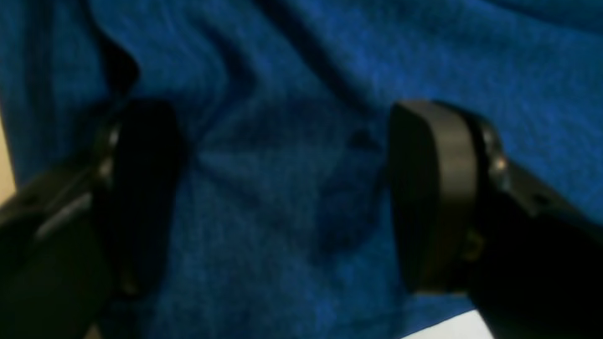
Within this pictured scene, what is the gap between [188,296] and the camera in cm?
10.6

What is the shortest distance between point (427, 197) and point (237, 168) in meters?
0.050

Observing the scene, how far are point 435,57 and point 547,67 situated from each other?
1.49 inches

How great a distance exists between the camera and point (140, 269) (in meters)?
0.090

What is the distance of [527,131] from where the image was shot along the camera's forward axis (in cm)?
13.6

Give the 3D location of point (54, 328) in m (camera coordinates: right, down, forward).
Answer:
(-0.040, 0.026, 0.074)

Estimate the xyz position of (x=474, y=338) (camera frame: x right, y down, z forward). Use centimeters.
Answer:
(5.3, 5.1, 14.1)

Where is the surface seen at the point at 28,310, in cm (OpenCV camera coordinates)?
(-4.1, 2.1, 6.8)

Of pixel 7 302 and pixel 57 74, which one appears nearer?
pixel 7 302

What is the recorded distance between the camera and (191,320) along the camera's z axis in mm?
105

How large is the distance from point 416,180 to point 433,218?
0.40 inches

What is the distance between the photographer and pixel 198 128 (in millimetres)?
115

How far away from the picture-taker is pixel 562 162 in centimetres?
13.6

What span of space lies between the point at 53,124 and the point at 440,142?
85 millimetres

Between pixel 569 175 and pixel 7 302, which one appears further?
pixel 569 175

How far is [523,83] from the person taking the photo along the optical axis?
5.45 inches

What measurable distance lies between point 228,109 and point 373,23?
4.8cm

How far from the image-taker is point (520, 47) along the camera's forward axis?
13.8cm

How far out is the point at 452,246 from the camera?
85mm
